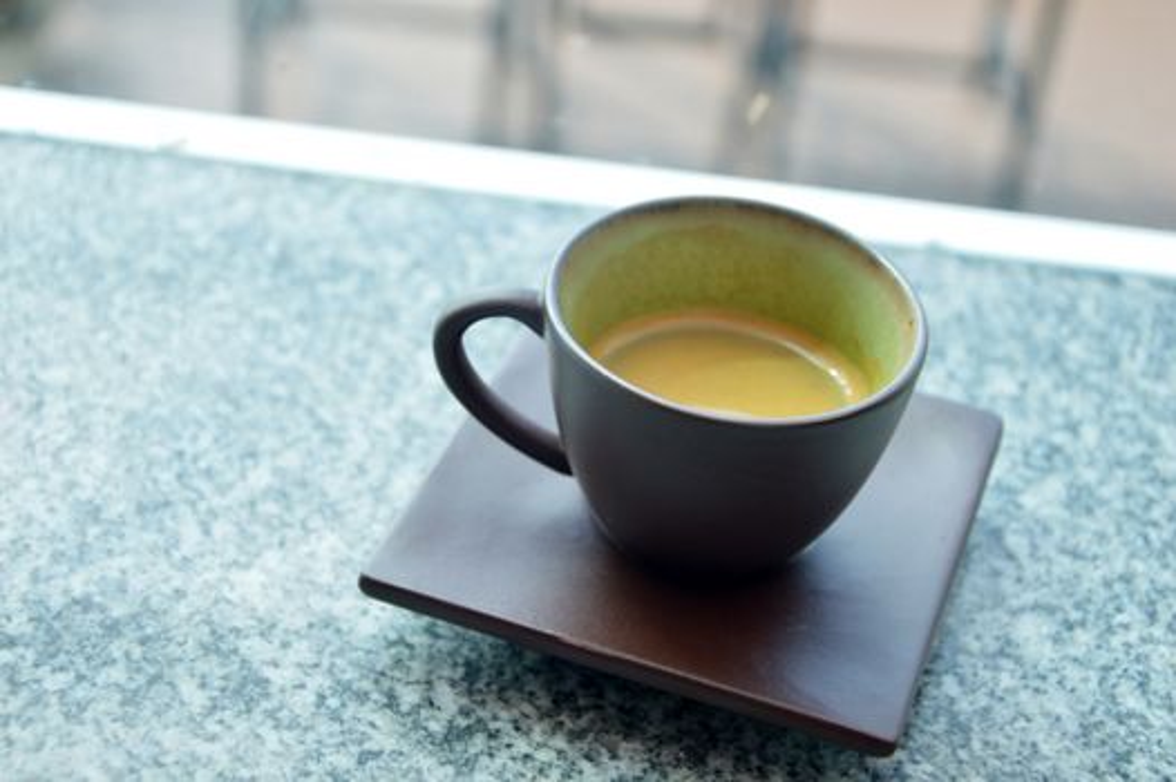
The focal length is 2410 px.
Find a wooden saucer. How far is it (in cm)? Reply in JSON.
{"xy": [683, 633], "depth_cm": 52.3}
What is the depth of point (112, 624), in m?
0.544
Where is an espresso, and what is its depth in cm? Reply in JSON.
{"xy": [729, 363], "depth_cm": 55.4}
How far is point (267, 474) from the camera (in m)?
0.584
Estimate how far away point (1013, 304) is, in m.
0.656
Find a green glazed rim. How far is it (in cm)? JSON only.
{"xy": [794, 229], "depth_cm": 54.9}
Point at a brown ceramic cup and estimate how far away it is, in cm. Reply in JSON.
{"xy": [689, 450], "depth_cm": 49.8}
